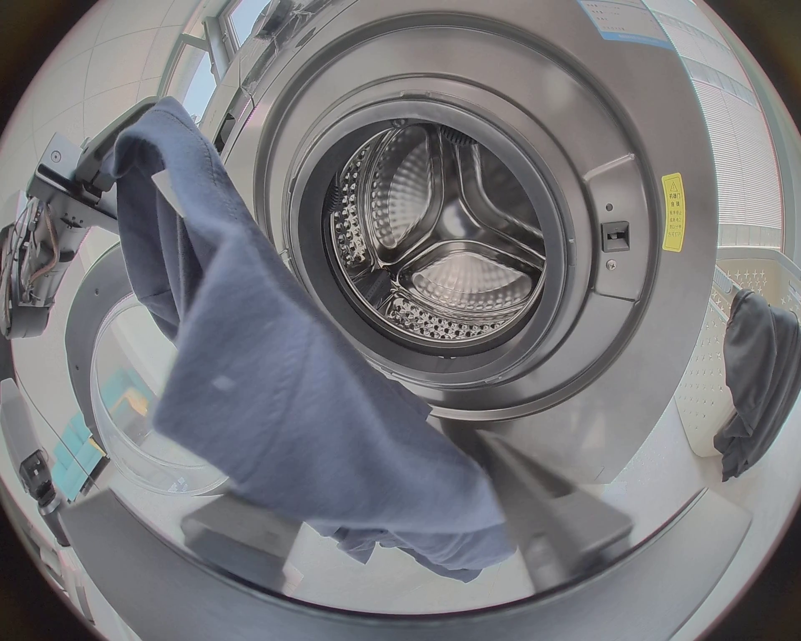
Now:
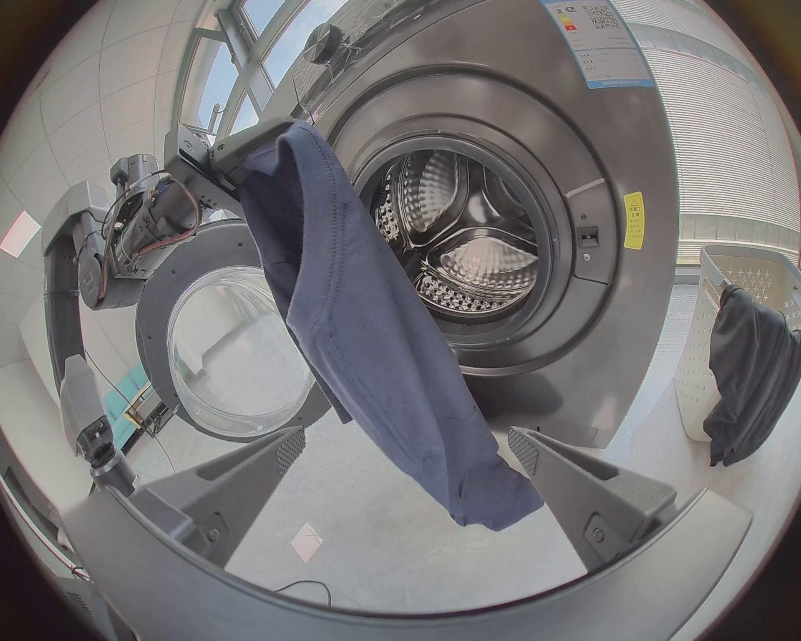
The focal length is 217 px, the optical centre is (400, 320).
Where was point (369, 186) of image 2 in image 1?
[315, 182]
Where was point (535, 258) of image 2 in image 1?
[519, 274]
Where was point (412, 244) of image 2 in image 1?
[381, 262]
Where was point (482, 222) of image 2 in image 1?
[458, 235]
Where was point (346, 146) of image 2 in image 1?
[290, 130]
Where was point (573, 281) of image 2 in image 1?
[592, 298]
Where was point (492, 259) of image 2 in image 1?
[470, 278]
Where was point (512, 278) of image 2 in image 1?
[492, 297]
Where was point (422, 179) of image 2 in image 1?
[392, 190]
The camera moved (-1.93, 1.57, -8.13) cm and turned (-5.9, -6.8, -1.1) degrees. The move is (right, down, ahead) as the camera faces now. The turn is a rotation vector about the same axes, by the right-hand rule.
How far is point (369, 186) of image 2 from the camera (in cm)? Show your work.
Same point in image 1: (315, 182)
Lens distortion: too large to triangulate
Depth by eye ≈ 27.8 cm
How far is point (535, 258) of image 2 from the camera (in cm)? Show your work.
Same point in image 1: (519, 274)
Lens distortion: too large to triangulate
Depth by eye ≈ 46.4 cm
